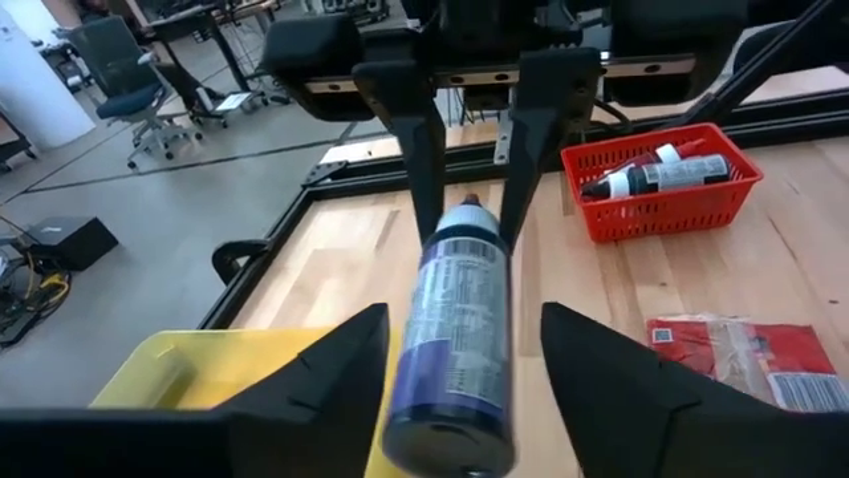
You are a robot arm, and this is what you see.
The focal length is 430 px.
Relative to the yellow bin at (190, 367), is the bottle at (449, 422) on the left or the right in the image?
right
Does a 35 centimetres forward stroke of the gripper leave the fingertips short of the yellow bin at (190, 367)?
Nope
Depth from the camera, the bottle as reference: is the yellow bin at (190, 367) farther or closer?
farther
